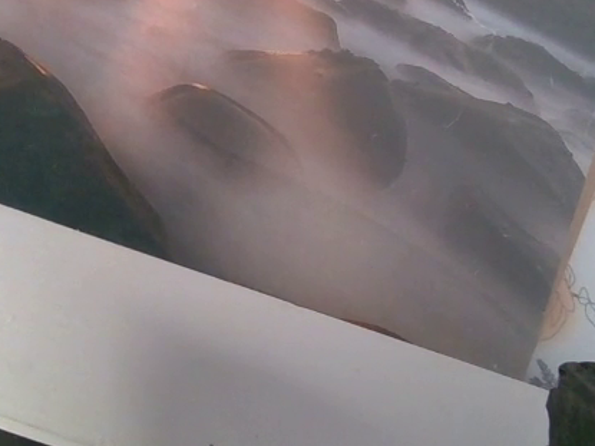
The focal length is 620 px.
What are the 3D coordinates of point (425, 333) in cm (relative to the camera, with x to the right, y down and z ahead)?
(3.3, 2.9, 17.0)

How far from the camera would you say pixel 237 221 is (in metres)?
0.164

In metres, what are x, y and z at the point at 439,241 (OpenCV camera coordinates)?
(0.039, 0.005, 0.177)

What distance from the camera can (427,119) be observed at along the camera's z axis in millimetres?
186

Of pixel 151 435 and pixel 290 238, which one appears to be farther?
pixel 290 238

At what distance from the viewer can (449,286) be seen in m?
0.175

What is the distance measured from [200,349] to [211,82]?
0.074 metres

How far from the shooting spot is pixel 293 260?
16.5cm

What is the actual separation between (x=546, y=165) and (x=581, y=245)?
26 mm

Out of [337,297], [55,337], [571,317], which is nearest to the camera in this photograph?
[55,337]

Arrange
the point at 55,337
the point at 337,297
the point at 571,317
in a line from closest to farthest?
the point at 55,337 < the point at 337,297 < the point at 571,317

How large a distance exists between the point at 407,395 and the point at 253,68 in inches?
3.90

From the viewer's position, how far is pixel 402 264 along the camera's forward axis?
0.173 m

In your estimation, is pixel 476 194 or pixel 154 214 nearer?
pixel 154 214

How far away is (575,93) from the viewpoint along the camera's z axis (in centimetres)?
20.2

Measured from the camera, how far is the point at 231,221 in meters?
0.164

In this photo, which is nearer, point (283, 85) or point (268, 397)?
point (268, 397)

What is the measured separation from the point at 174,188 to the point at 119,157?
0.67 inches

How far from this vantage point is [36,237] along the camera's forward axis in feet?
0.493

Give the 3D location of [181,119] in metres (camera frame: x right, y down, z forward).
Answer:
(-0.033, -0.029, 0.168)

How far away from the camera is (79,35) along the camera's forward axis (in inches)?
6.58

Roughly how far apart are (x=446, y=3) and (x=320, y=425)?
13.4 centimetres

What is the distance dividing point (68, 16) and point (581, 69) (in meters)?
0.160
